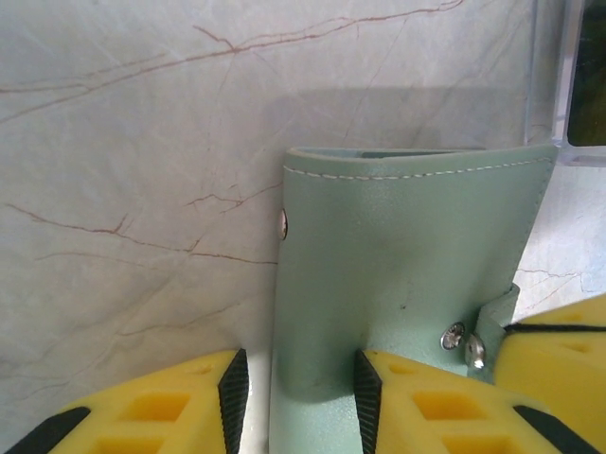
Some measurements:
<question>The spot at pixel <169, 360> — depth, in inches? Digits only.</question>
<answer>3</answer>
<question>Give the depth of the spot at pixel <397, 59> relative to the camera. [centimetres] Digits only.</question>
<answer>9</answer>
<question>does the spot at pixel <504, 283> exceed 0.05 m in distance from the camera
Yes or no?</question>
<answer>Yes</answer>
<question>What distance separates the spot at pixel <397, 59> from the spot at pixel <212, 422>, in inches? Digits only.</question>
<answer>3</answer>
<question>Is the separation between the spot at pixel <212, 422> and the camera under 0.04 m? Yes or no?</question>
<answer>No</answer>
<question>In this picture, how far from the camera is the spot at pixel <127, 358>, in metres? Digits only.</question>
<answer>0.08</answer>
